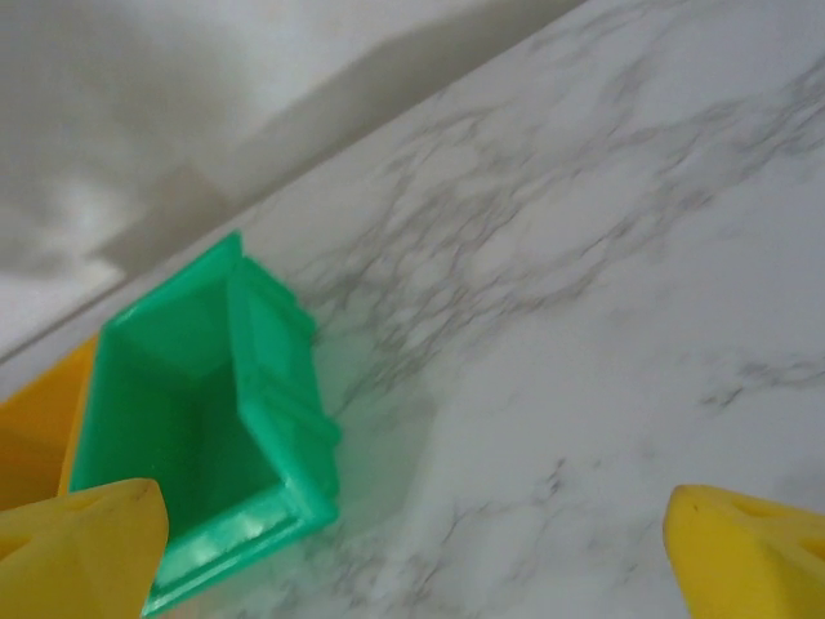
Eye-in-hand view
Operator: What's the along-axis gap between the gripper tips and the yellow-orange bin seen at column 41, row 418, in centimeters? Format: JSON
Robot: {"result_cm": 23}
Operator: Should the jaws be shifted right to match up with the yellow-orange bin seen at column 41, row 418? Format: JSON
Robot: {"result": false}
